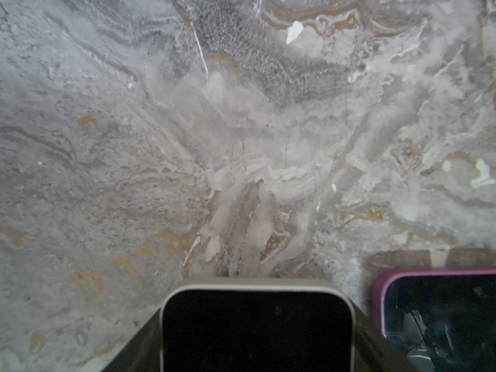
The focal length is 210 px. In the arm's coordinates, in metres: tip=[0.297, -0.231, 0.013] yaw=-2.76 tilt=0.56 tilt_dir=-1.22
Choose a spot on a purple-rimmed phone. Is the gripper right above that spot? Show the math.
Purple-rimmed phone: at (459, 318)
Spot straight below the gripper: (253, 307)
Error right in the picture ~ 0.091 m
Error up in the picture ~ -0.001 m
Picture right, in the arm's axes = (cos(yaw), sin(yaw)) = (cos(-2.76), sin(-2.76)) = (-0.928, -0.372)
Picture up, in the arm's axes = (-sin(yaw), cos(yaw)) = (0.372, -0.928)
Move = error right * picture right + error up * picture up = 0.091 * (-0.928, -0.372) + (-0.001) * (0.372, -0.928) = (-0.085, -0.033) m
Target = tip + move = (0.297, -0.231) + (-0.085, -0.033) = (0.212, -0.264) m
Distance to move = sqrt((-0.085)**2 + (-0.033)**2) = 0.091 m
Lined up (within 0.02 m)? 0.091 >= 0.02, so no
